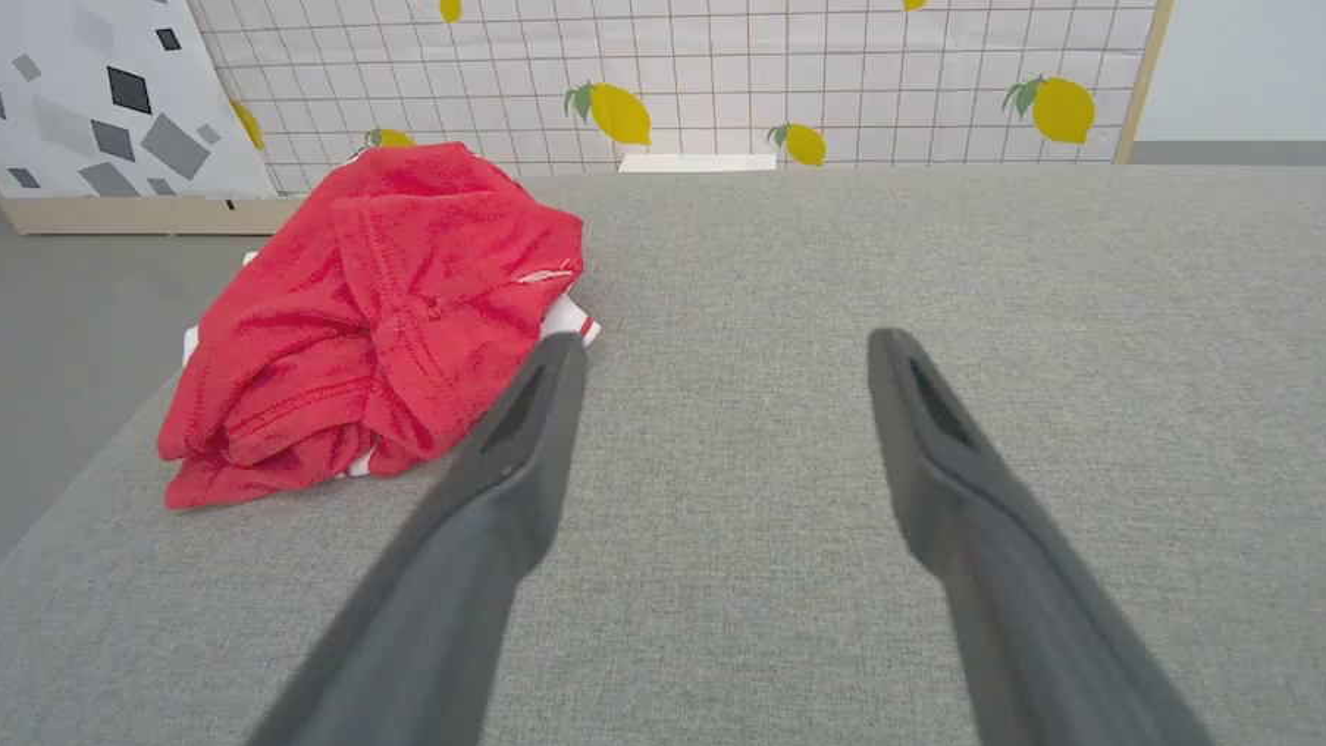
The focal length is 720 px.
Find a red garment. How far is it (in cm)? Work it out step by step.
Pixel: (369, 331)
Opposite edges: (226, 501), (506, 174)
Apparent size = sqrt((506 - 226)^2 + (501 - 174)^2) = 430 px
Real size ≈ 17.4 cm
Distance from the camera = focal length * real size / apparent size = 720 * 17.4 / 430 = 29.1 cm
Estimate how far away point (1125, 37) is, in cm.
86.2
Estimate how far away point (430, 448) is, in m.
0.270
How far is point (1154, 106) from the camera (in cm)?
108.3
